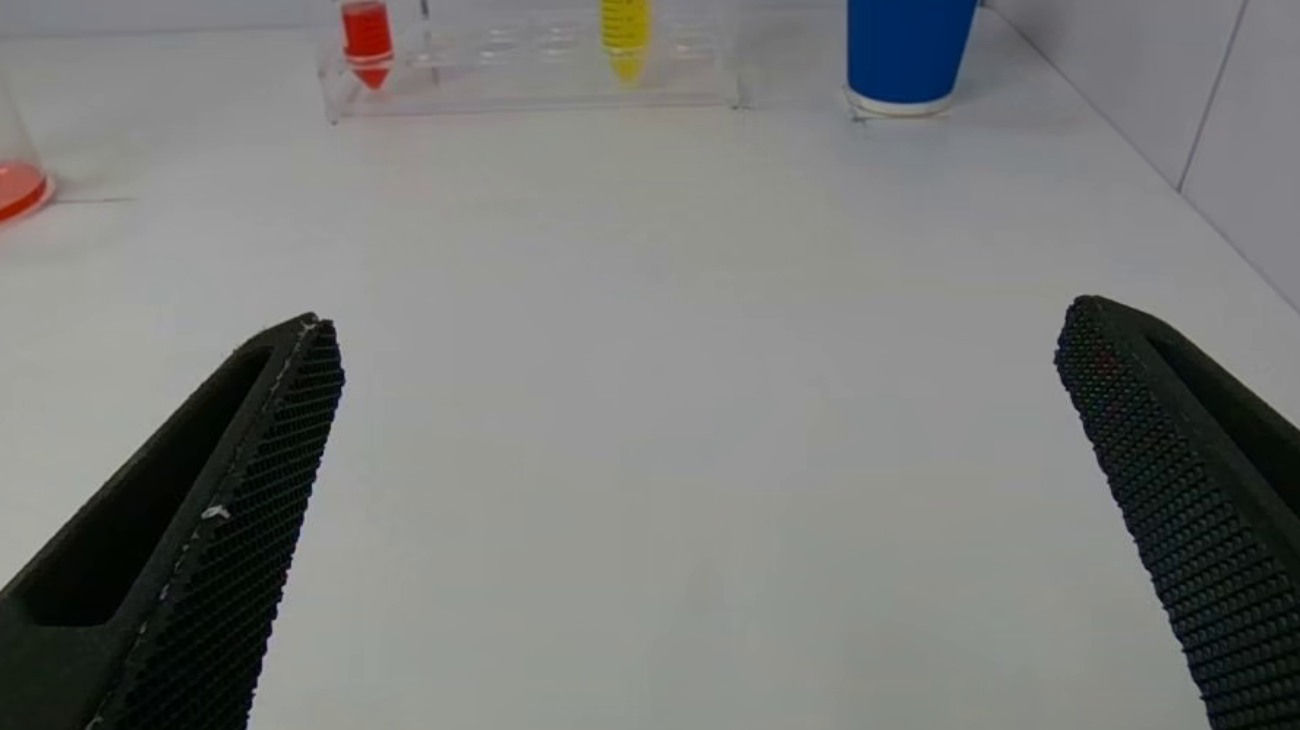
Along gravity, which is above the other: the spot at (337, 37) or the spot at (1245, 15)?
The spot at (1245, 15) is higher.

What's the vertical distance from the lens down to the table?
The camera is at 22 centimeters.

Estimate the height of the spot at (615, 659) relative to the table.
Its height is 0 centimeters.

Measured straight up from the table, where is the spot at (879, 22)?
Its height is 5 centimeters.

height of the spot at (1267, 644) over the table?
It's 14 centimeters up.

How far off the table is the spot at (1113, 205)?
Its height is 0 centimeters.

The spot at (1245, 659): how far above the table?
It's 14 centimeters up.

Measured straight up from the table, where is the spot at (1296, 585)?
It's 15 centimeters up.

